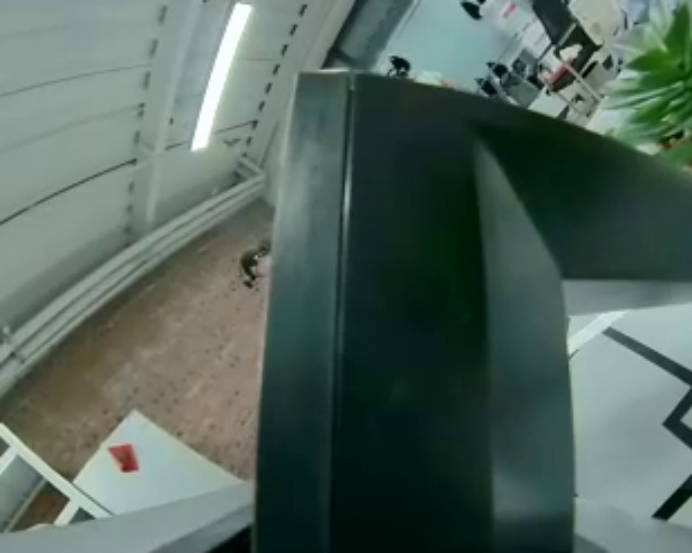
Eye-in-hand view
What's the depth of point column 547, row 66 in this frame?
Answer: 8.3 feet
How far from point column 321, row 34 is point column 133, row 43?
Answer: 7.0 feet
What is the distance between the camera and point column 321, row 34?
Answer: 10.8 feet
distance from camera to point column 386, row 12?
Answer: 10.9 feet
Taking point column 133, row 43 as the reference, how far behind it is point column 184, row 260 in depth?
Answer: 4.8 feet
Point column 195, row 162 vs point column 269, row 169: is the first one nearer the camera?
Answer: yep
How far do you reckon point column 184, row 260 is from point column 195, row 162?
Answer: 3.4 feet
